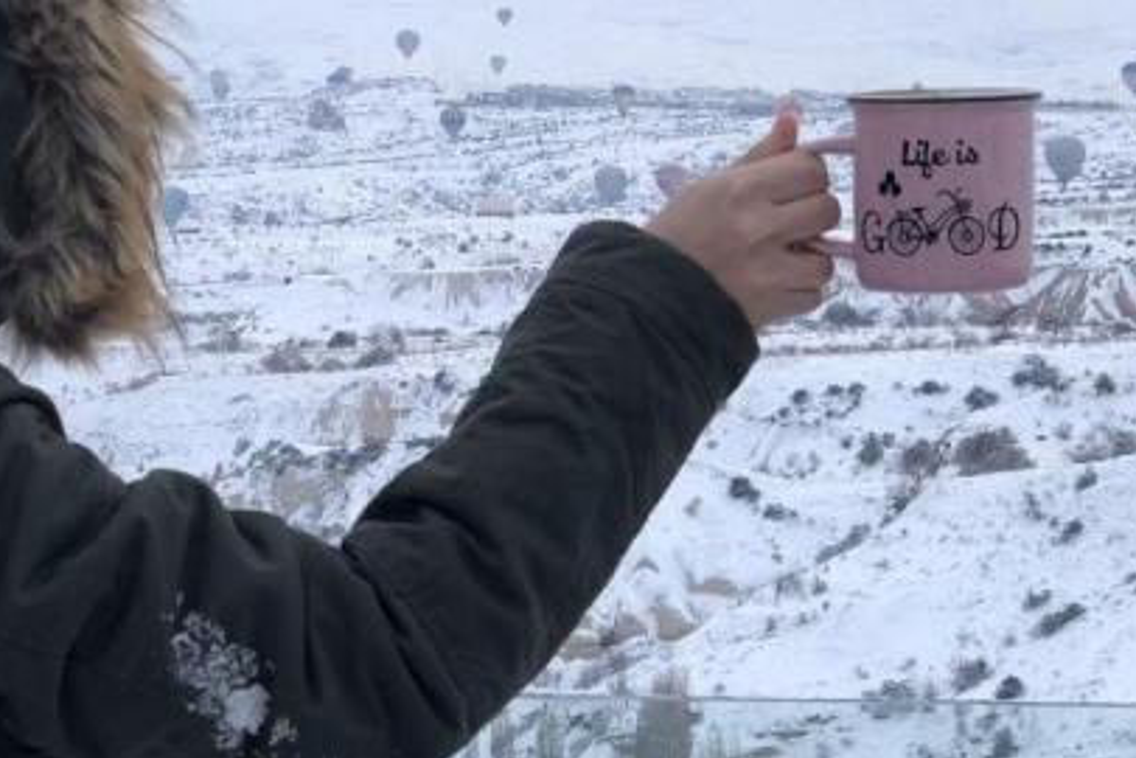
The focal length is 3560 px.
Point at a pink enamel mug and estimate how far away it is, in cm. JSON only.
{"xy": [941, 189], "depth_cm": 170.7}
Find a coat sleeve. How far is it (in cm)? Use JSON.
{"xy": [290, 602], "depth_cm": 153.0}
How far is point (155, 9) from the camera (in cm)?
162.8
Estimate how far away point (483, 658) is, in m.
1.55
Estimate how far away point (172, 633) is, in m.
1.52
